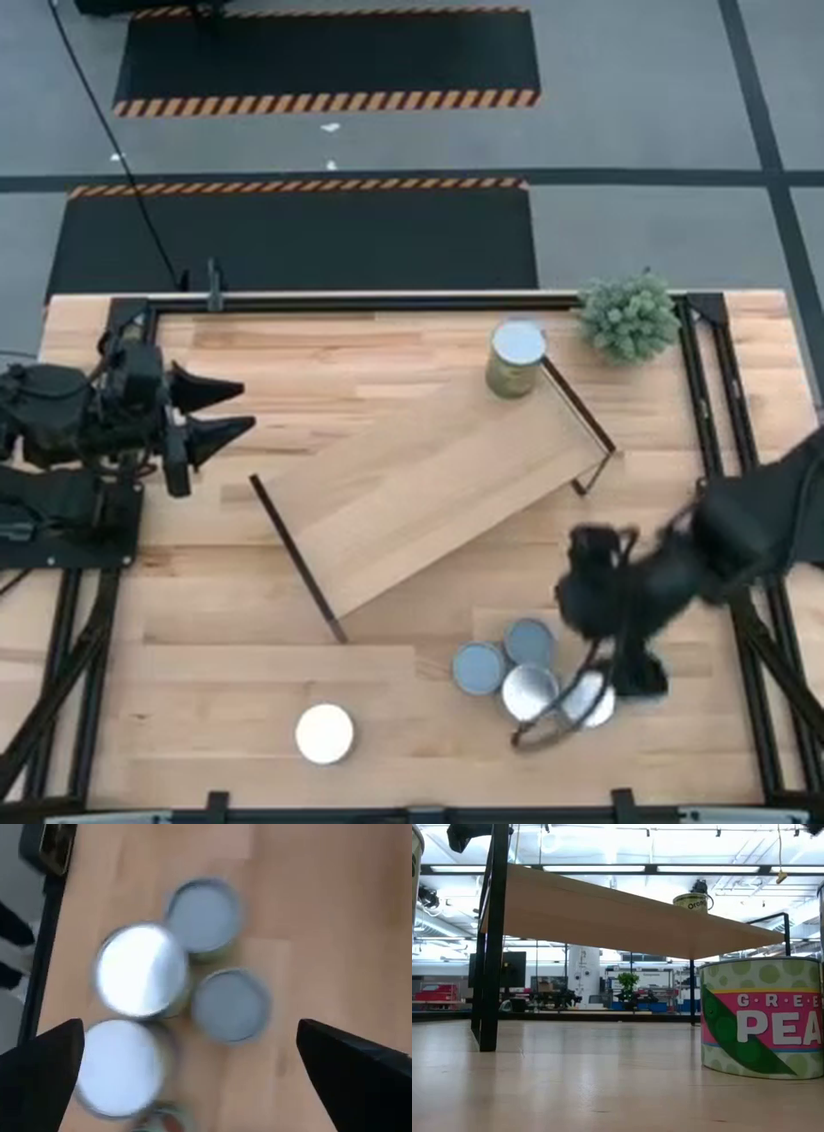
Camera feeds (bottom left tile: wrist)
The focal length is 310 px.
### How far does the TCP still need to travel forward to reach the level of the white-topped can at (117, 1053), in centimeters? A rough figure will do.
8 centimeters

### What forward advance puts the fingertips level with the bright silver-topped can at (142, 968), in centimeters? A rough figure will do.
11 centimeters

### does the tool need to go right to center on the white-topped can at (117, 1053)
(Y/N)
N

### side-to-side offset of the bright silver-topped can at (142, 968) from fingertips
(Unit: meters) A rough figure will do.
left 0.03 meters

